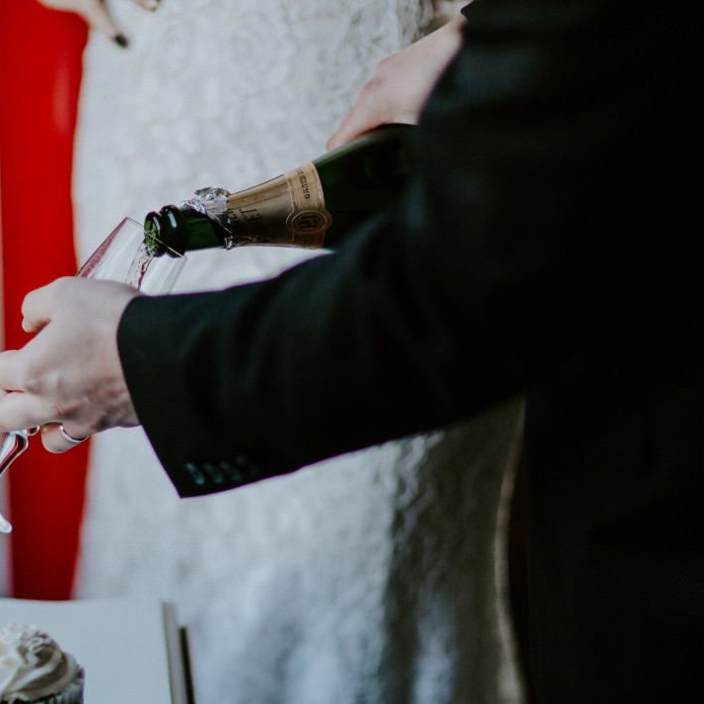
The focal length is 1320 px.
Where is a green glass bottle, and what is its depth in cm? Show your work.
Position in the image: (294, 200)
Edges: (150, 237), (408, 167)
Size in the image = sqrt((408 - 150)^2 + (237 - 167)^2) = 267 px
Real size: about 17.5 cm
Distance from the camera = focal length * real size / size in the image = 1320 * 17.5 / 267 = 86.5 cm
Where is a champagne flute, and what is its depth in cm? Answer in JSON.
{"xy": [105, 265], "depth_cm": 77.1}
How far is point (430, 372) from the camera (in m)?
0.569
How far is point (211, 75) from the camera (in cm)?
95.8
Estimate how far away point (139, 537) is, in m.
1.065
